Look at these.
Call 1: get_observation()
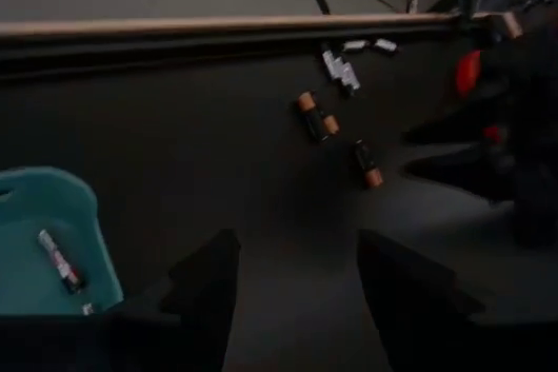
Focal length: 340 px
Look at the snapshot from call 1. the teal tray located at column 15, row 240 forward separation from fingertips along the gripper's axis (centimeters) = 8.1
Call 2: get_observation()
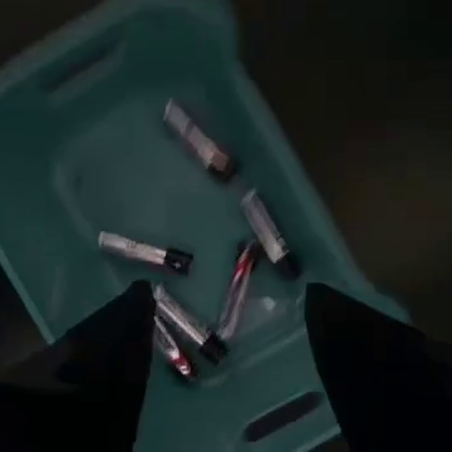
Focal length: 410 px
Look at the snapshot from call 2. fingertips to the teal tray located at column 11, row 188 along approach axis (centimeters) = 5.2
